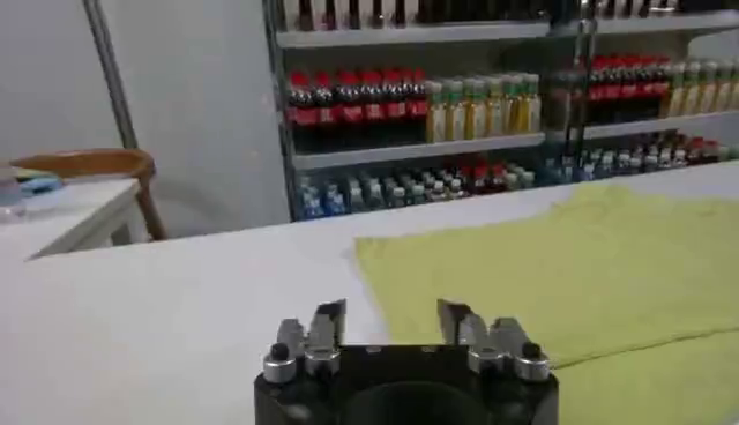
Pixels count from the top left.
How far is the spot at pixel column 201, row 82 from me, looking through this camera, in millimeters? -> 1575 mm
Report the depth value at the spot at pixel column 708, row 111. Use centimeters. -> 152 cm
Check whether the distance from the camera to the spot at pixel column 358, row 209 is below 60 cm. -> no
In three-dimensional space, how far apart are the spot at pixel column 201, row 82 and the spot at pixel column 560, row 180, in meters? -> 1.46 m
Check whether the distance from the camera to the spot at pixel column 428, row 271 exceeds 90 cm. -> no
